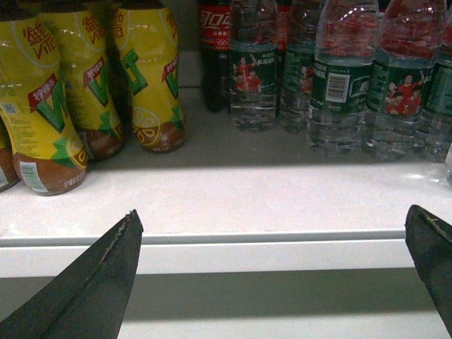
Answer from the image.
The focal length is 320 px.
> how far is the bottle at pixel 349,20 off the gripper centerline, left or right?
Estimate: 9.9 cm right.
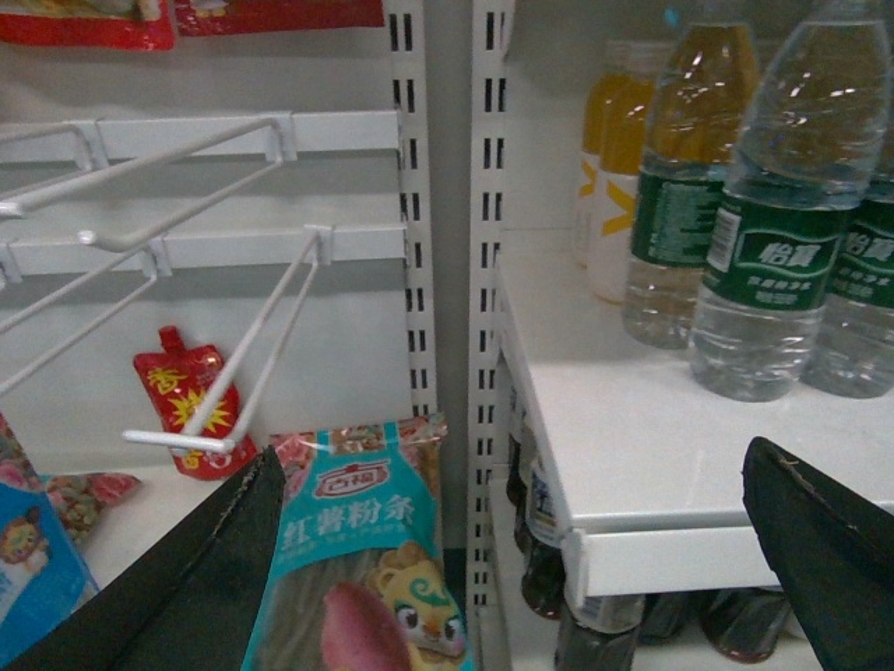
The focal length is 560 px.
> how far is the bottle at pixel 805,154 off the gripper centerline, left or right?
Estimate: 15.7 cm right.
